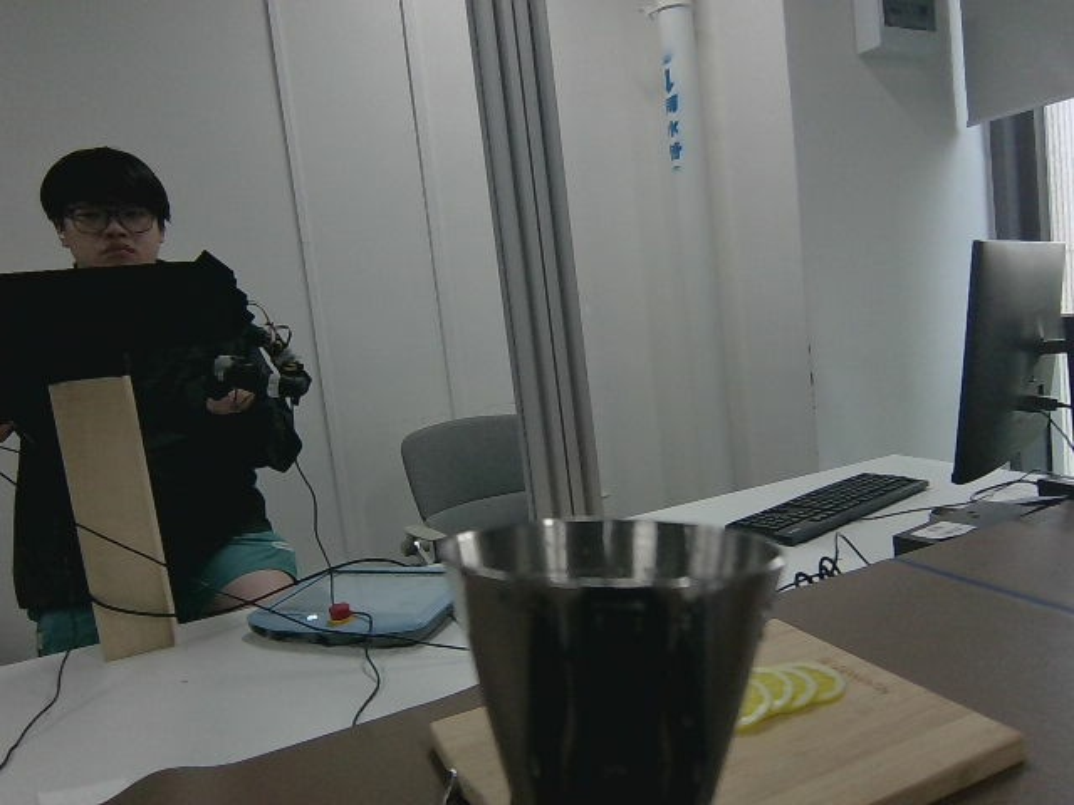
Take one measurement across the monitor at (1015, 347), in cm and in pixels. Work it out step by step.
Real span ≈ 31.4 cm
Endpoints: (1005, 463), (1025, 242)
Apparent span = sqrt((1025 - 1005)^2 + (463 - 242)^2) = 222 px
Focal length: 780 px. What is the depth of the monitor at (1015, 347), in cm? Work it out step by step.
Depth = focal length * real span / apparent span = 780 * 31.4 / 222 = 110.3 cm
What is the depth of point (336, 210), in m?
2.48
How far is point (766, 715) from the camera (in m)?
0.54
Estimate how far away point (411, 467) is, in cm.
223.0
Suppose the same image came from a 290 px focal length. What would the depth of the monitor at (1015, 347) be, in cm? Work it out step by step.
Depth = focal length * real span / apparent span = 290 * 31.4 / 222 = 41.0 cm
